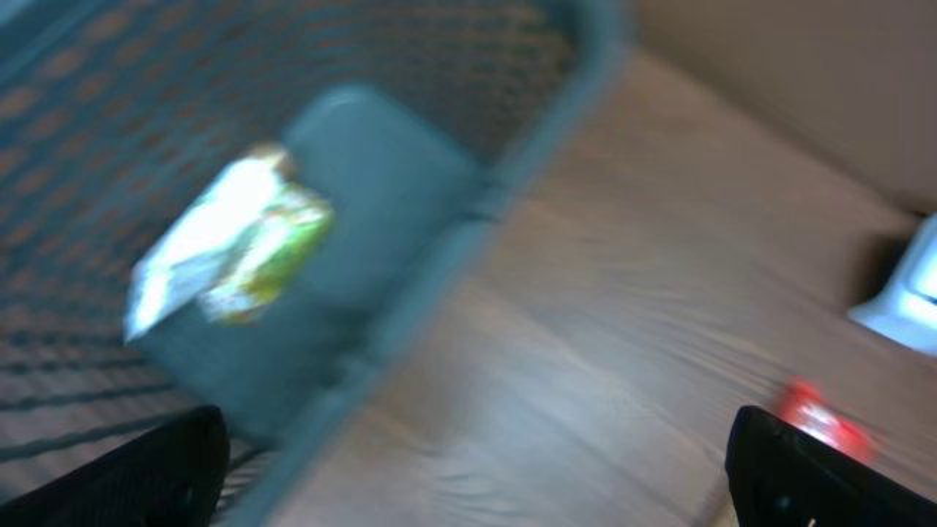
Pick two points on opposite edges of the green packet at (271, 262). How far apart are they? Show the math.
True size ≈ 5.9 cm
Edge pixels: (240, 240), (291, 277)
Apparent size = √((291 − 240)² + (277 − 240)²) = 63 px
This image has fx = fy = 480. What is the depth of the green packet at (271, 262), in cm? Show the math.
Distance = focal length × true size ÷ apparent size = 480 × 5.9 ÷ 63 = 45.0 cm
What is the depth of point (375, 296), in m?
0.48
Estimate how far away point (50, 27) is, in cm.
27.4
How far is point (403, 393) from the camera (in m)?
0.48
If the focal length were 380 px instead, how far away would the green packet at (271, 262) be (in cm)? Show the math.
Distance = focal length × true size ÷ apparent size = 380 × 5.9 ÷ 63 = 35.6 cm
